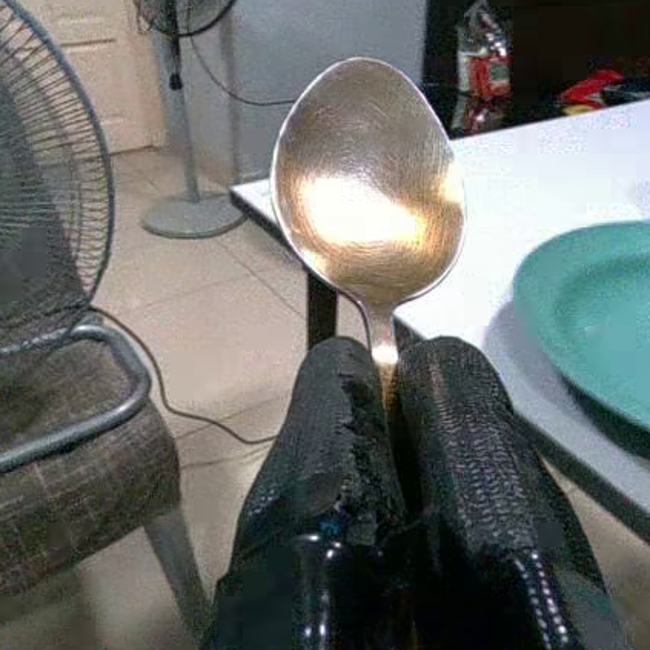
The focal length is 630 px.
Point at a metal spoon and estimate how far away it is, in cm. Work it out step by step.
Position in the image: (369, 188)
Opposite edges: (302, 92), (435, 283)
Apparent size = sqrt((435 - 302)^2 + (283 - 92)^2) = 233 px
Real size: about 4.8 cm
Distance = focal length * real size / apparent size = 630 * 4.8 / 233 = 13.0 cm
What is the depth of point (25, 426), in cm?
66.5
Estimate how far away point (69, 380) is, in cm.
72.9
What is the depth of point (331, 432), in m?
0.067
